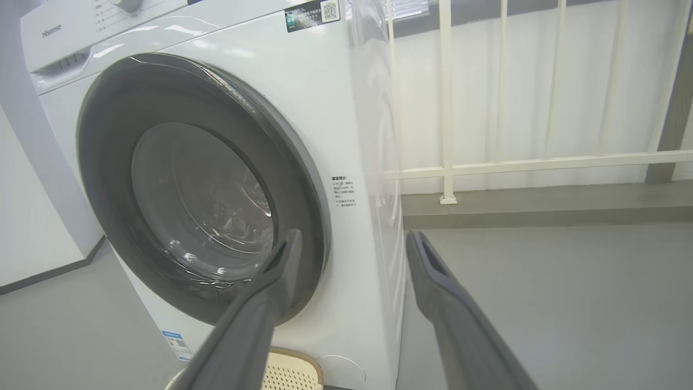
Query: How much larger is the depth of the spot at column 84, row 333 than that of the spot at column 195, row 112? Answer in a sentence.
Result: The offset in depth of the spot at column 84, row 333 relative to the spot at column 195, row 112 is 56.5 cm.
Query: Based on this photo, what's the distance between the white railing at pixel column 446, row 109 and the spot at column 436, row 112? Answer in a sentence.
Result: A string stretched from the white railing at pixel column 446, row 109 to the spot at column 436, row 112 would measure 5.7 cm.
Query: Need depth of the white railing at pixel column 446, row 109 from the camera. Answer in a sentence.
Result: The white railing at pixel column 446, row 109 sits 111.7 cm from the camera.
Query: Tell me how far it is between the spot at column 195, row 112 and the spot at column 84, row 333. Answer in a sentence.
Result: As the crow flies, the spot at column 195, row 112 to the spot at column 84, row 333 is 109.2 cm.
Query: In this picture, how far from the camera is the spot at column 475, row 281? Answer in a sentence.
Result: The spot at column 475, row 281 has a depth from the camera of 85.3 cm.
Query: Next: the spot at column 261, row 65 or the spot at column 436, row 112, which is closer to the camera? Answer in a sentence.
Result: For the spot at column 261, row 65 versus the spot at column 436, row 112, closer to the camera is the spot at column 261, row 65.
